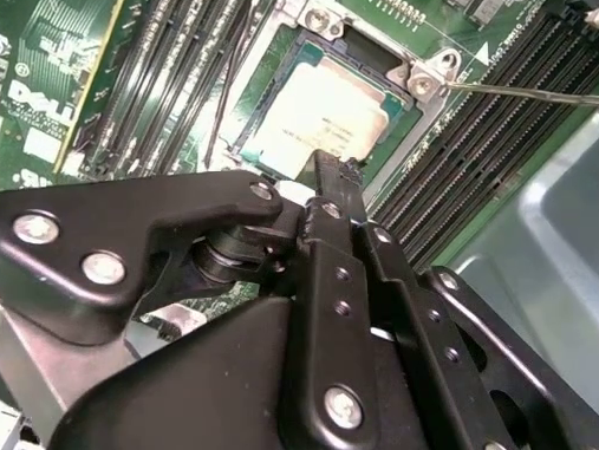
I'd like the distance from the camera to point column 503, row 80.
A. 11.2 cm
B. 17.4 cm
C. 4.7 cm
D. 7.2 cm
B
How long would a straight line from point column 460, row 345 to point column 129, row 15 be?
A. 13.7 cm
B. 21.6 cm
A
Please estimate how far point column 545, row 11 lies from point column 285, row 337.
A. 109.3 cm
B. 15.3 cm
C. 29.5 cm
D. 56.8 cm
B
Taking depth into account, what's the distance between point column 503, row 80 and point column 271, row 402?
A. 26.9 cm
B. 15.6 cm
B
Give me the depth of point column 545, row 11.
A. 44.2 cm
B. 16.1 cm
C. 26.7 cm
B
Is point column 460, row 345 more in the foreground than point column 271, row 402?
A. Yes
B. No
B
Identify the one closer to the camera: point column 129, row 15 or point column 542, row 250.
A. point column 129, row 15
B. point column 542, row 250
A
